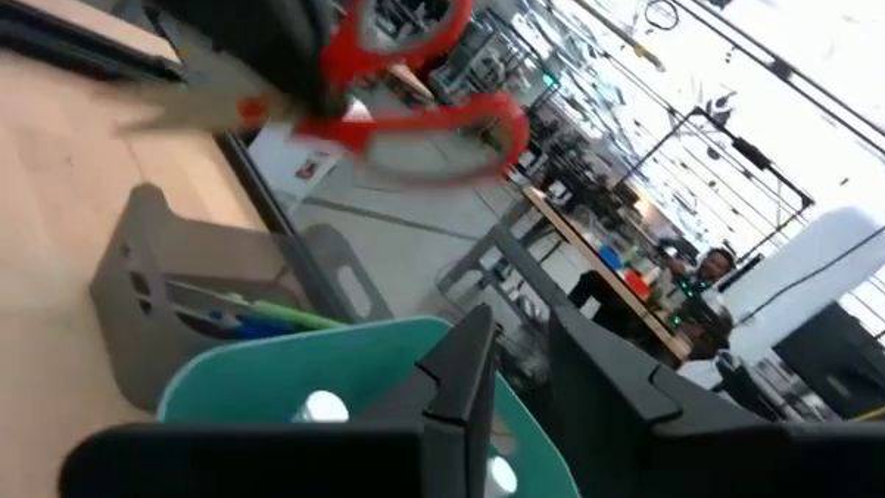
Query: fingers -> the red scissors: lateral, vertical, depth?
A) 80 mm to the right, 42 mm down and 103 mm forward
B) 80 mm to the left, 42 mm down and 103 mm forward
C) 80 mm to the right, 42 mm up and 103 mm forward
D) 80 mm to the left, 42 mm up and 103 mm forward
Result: D) 80 mm to the left, 42 mm up and 103 mm forward
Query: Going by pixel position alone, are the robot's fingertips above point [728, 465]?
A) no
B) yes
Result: B) yes
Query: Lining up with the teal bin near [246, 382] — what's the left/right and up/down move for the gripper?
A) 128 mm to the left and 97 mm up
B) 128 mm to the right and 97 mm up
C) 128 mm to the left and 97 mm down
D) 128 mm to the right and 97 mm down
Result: C) 128 mm to the left and 97 mm down
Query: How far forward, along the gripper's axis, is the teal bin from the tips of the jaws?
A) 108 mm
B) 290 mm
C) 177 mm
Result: A) 108 mm
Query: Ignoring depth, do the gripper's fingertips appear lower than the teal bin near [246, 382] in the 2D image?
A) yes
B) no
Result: B) no
